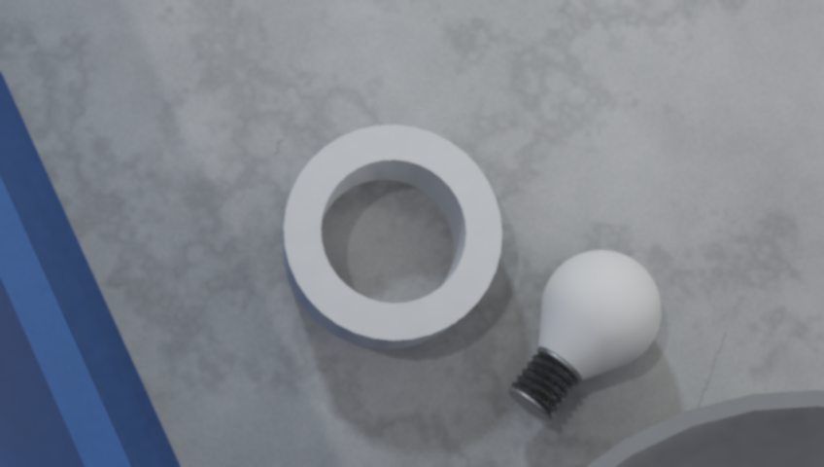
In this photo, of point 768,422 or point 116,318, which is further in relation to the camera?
point 116,318

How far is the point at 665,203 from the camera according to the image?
0.31 metres

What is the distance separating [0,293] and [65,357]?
0.12 metres

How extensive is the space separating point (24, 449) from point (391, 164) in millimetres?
101

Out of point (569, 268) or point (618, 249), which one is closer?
point (569, 268)

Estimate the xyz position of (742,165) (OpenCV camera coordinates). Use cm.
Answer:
(8.1, -1.7, 31.1)

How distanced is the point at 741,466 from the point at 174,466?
0.12 metres

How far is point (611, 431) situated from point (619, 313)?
0.04 metres

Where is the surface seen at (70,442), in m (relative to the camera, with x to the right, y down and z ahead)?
(-0.074, 0.045, 0.277)

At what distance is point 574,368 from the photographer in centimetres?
27.7

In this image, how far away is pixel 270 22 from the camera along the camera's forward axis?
30.3 centimetres

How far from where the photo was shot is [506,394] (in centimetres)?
29.3

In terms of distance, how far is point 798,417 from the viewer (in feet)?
0.81

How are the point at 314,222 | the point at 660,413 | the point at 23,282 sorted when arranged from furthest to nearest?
the point at 660,413, the point at 314,222, the point at 23,282

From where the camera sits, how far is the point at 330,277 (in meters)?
0.27

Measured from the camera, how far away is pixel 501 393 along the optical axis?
293mm

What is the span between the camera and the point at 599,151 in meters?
0.31

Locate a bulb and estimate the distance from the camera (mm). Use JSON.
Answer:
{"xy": [588, 327], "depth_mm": 274}
